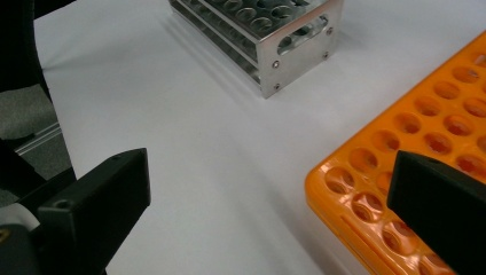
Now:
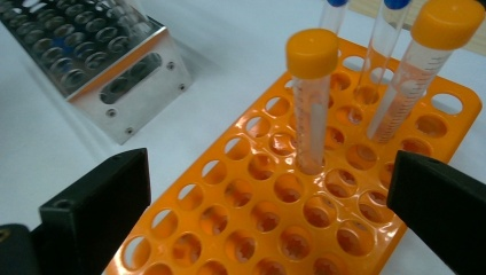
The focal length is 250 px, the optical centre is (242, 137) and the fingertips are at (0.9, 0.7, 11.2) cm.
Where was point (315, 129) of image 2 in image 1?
out of view
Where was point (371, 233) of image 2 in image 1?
out of view
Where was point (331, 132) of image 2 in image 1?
out of view
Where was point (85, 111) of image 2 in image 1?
[264, 56]
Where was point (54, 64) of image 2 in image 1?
[238, 12]
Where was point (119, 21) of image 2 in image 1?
out of view
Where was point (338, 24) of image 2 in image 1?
out of view
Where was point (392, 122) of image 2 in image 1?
out of view
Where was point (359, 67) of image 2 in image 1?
out of view
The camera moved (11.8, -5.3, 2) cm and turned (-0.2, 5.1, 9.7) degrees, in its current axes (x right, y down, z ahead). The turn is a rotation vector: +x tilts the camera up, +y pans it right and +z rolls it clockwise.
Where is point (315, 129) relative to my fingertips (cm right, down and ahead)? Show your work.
Same point in image 1: out of view, so can't triangulate
Depth by eye ≈ 12.8 cm
Right of the camera = (x - centre x) * depth / focal length = (315 - 242) * 12.8 / 250 = 3.7 cm
Down from the camera = (y - centre y) * depth / focal length = (129 - 137) * 12.8 / 250 = -0.4 cm
From the fingertips = (right, down, depth) - fingertips = (3.7, -0.4, 12.8) - (0.9, 0.7, 11.2) = (2.8, -1.1, 1.6) cm
Between the fingers? no
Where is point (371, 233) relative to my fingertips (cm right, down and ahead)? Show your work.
Same point in image 1: out of view, so can't triangulate
Depth by eye ≈ 13.4 cm
Right of the camera = (x - centre x) * depth / focal length = (371 - 242) * 13.4 / 250 = 6.9 cm
Down from the camera = (y - centre y) * depth / focal length = (233 - 137) * 13.4 / 250 = 5.1 cm
From the fingertips = (right, down, depth) - fingertips = (6.9, 5.1, 13.4) - (0.9, 0.7, 11.2) = (6.0, 4.4, 2.2) cm
Between the fingers? no
